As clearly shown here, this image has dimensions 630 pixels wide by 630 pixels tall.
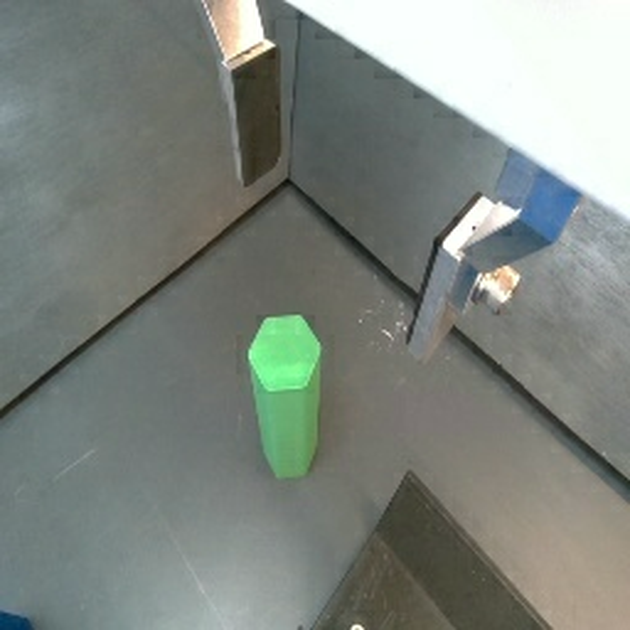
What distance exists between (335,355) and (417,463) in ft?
0.30

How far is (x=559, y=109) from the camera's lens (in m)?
0.06

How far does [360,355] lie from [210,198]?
190mm

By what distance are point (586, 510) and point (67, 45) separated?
483 millimetres

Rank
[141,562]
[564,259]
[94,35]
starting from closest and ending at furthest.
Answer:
[141,562]
[564,259]
[94,35]

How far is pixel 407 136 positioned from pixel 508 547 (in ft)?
0.84

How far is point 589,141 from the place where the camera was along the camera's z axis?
0.204 feet

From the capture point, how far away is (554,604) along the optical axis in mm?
247

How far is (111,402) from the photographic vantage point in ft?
1.02

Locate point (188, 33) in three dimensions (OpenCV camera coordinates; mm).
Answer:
(-113, -203, 363)

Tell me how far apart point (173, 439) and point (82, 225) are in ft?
0.52

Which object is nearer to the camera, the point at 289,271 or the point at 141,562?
the point at 141,562

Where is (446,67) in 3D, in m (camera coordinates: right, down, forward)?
(0.026, -0.035, 0.072)

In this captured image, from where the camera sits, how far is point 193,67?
0.37 meters

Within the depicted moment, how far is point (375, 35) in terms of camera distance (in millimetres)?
78

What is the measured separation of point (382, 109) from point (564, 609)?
1.027ft

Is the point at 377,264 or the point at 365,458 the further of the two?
the point at 377,264

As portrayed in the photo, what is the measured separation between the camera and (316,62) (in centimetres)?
37.2

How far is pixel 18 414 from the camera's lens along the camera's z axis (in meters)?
0.31

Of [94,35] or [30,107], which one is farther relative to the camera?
[94,35]

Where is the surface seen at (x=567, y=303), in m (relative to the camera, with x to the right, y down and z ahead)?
(0.199, -0.008, 0.292)

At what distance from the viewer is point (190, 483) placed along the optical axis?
282 mm

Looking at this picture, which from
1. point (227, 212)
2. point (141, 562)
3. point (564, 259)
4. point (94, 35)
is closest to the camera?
point (141, 562)
